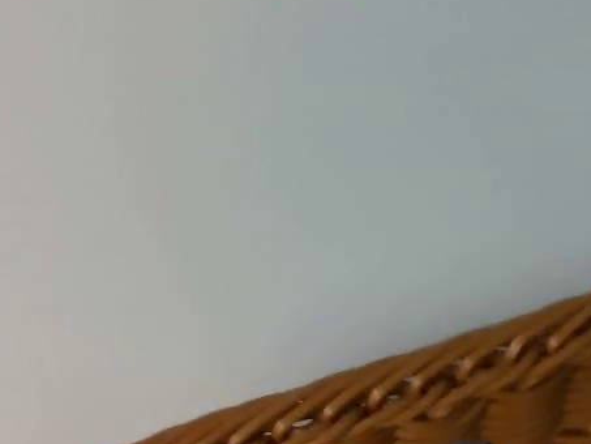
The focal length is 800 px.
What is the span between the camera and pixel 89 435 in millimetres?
252

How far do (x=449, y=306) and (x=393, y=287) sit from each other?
0.067ft

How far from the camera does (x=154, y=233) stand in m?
0.282

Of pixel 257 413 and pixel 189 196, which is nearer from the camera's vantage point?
pixel 257 413

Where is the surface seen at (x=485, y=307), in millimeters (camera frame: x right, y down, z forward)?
(66, 30, 274)

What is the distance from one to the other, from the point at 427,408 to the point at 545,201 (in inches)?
4.95

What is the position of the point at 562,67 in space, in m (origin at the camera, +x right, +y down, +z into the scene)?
(0.107, -0.062, 0.318)

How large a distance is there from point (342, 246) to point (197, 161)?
0.062 meters

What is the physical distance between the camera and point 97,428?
25.3 cm

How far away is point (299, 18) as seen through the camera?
0.323m

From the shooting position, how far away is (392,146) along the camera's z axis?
0.301m

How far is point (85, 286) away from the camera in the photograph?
0.896ft

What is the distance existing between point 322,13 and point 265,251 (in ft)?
0.346

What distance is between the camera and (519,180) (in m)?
0.296

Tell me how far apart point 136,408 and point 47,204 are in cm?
8.0

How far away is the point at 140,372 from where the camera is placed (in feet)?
0.856

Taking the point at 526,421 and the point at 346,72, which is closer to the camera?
the point at 526,421

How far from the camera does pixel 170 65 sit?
312 millimetres

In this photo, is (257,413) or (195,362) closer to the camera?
(257,413)

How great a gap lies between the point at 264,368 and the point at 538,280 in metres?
0.101

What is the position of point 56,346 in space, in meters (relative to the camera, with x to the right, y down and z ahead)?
(-0.077, 0.040, 0.264)
